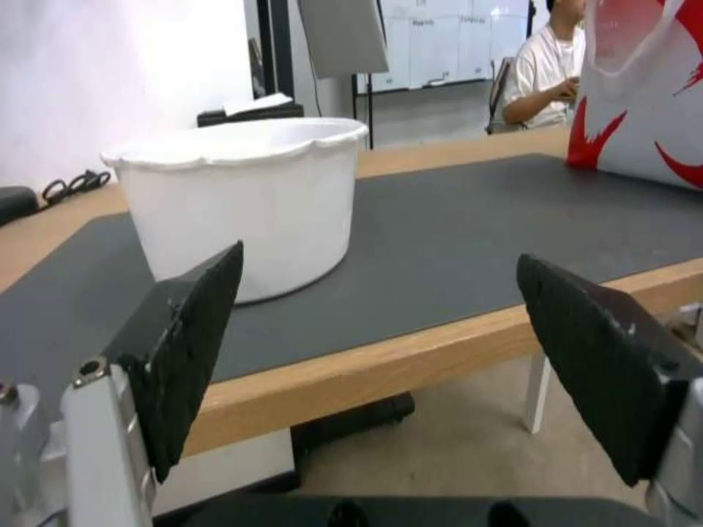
Question: Who's closer to the camera, the surface at x=469, y=124 or the surface at x=556, y=58?
Answer: surface at x=556, y=58

Question: Tell me which of the surface at x=548, y=111 and the surface at x=550, y=464 sits nearer to the lens.
Answer: surface at x=550, y=464

Question: Which is more close to camera, the surface at x=447, y=253 or the surface at x=485, y=462?
Answer: surface at x=447, y=253

Question: Estimate the camera's range to the surface at x=629, y=211. In centimeters, please. A rough figure will do. Leave out the unit.
Answer: 43

Question: What's the length of the vector from the surface at x=556, y=58 to the surface at x=447, y=253? In centimeters, please. A rough figure will do. Leave out the unit.
Answer: 213

Question: distance from the surface at x=485, y=462 to the surface at x=548, y=111? In centimeters, please. A rough figure will do. Leave out the unit.
Answer: 150

